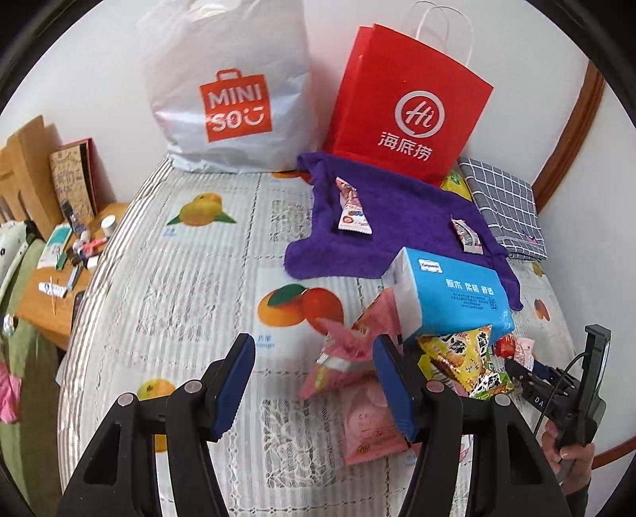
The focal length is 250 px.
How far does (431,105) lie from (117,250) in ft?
1.55

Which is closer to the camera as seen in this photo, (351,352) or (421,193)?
(351,352)

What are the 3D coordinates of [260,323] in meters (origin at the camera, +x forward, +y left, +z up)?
(0.211, 0.047, -0.041)

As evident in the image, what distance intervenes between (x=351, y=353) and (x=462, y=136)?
401mm

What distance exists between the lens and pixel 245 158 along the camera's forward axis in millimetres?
317

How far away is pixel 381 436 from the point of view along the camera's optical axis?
5.99 inches

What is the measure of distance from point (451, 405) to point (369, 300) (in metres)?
0.19

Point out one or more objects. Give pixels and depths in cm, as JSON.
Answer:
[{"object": "red bag", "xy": [405, 107], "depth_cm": 28.3}, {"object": "small wrapper", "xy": [467, 236], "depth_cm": 34.8}, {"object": "blue tissue pack", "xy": [456, 294], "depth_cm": 20.6}, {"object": "purple towel", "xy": [397, 223], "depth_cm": 34.6}, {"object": "fruit-print cover", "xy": [179, 286], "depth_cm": 21.2}, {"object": "long pink bar", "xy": [352, 210], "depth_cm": 29.7}]

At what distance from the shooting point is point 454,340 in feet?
0.61

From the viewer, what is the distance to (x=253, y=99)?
0.24m

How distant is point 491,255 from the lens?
347 millimetres

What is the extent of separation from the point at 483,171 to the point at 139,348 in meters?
0.68

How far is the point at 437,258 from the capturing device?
0.23 metres

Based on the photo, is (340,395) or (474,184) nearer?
(340,395)

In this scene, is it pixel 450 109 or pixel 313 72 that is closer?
pixel 450 109

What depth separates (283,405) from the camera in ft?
0.57

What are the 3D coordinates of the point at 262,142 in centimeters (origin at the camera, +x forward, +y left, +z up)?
(29.2, 7.0, 18.3)

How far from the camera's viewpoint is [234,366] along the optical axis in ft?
0.29
